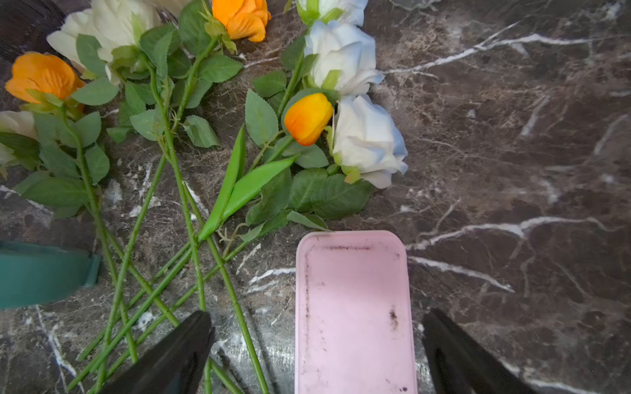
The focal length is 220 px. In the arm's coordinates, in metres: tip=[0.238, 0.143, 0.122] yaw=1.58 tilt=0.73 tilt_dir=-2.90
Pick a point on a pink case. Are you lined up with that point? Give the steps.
Pink case: pixel (355, 307)
Spot straight below the gripper: (336, 292)
Offset right in the picture ≈ 0.015 m
Offset up in the picture ≈ -0.009 m
Picture right, in the arm's axes = (cos(yaw), sin(yaw)) = (cos(1.58), sin(1.58)) = (-0.009, 1.000)
Picture up, in the arm's axes = (-sin(yaw), cos(yaw)) = (-1.000, -0.009)
Move = offset right × picture right + offset up × picture up = 0.015 × (-0.009, 1.000) + (-0.009) × (-1.000, -0.009) = (0.009, 0.015) m
Goal = tip + move = (0.238, 0.143) + (0.009, 0.015) = (0.247, 0.158) m
Distance to move = √(0.009² + 0.015²) = 0.017 m
Lined up (within 0.02 m)? 0.017 < 0.02, so yes
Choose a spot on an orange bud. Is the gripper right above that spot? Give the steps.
Orange bud: pixel (307, 117)
Spot straight below the gripper: (336, 292)
Offset right in the picture ≈ -0.021 m
Offset up in the picture ≈ 0.137 m
Picture right, in the arm's axes = (cos(yaw), sin(yaw)) = (cos(1.58), sin(1.58)) = (-0.009, 1.000)
Picture up, in the arm's axes = (-sin(yaw), cos(yaw)) = (-1.000, -0.009)
Move = offset right × picture right + offset up × picture up = -0.021 × (-0.009, 1.000) + 0.137 × (-1.000, -0.009) = (-0.137, -0.022) m
Goal = tip + move = (0.238, 0.143) + (-0.137, -0.022) = (0.101, 0.121) m
Distance to move = √((-0.137)² + (-0.022)²) = 0.139 m
Lined up (within 0.02 m)? 0.139 ≥ 0.02, so no
